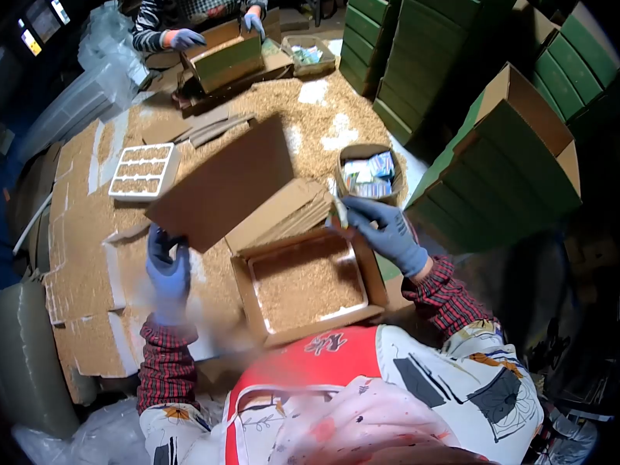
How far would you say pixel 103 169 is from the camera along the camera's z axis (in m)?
0.745

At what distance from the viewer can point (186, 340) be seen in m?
0.319

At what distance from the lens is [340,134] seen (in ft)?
2.626

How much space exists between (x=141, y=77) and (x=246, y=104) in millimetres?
1787

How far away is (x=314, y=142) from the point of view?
785mm

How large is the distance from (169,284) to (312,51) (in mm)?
1077

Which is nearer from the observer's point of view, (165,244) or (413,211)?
(165,244)

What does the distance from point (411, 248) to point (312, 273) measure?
0.774 ft

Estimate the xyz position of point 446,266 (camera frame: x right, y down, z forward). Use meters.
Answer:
(0.233, 0.057, 0.353)

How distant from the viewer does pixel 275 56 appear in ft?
2.547

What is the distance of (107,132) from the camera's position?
0.783 metres

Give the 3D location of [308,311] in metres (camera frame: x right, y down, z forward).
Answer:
(-0.003, 0.175, 0.512)

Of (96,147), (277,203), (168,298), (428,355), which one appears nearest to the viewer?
(428,355)

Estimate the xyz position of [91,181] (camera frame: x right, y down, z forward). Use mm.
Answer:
(-941, -222, 683)

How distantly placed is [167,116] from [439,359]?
1148 millimetres

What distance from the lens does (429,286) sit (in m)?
0.353

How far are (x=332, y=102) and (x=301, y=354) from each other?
0.866 m

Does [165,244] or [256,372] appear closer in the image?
[256,372]

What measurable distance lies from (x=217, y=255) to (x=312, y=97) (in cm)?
69.0

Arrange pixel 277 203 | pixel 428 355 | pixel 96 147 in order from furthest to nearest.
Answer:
pixel 96 147 > pixel 277 203 > pixel 428 355

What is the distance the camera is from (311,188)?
2.221 feet

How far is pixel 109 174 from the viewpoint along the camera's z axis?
740 millimetres
